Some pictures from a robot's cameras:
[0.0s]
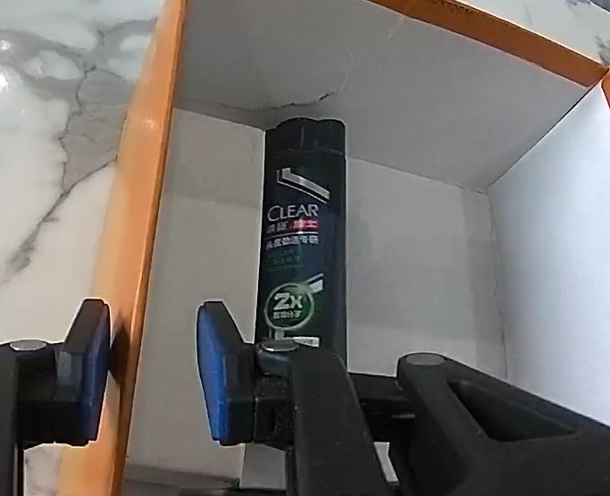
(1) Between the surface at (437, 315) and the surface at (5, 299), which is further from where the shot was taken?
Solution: surface at (437, 315)
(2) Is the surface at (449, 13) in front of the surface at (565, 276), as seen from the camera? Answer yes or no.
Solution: Yes.
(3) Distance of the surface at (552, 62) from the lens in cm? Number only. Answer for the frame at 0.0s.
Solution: 28.3
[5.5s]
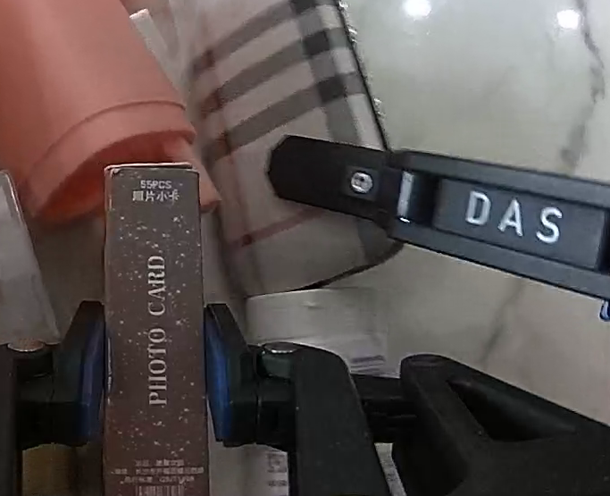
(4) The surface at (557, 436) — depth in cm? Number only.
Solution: 8.5
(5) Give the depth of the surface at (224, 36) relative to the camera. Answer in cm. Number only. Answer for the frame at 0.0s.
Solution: 26.7
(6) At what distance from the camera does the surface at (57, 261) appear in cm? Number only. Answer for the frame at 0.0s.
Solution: 25.7
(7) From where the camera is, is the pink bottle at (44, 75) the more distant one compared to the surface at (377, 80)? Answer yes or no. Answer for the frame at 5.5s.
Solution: No.
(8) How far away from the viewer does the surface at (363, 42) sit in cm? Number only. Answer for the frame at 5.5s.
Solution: 26.0
